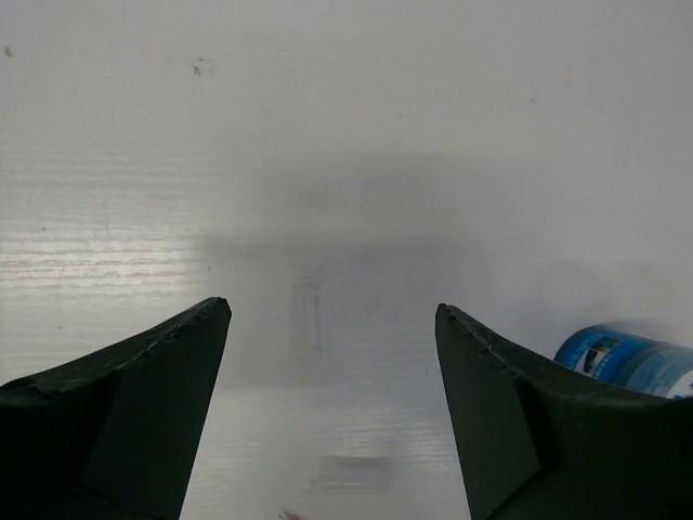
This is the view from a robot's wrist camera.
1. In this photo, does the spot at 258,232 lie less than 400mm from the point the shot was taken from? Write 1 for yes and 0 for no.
1
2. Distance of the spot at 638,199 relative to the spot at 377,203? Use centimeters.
About 16.2cm
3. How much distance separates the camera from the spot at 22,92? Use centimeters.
About 18.9cm
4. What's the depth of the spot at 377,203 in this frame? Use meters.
About 0.223m
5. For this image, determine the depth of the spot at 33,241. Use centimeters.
About 19.3cm
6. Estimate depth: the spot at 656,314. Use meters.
About 0.261m
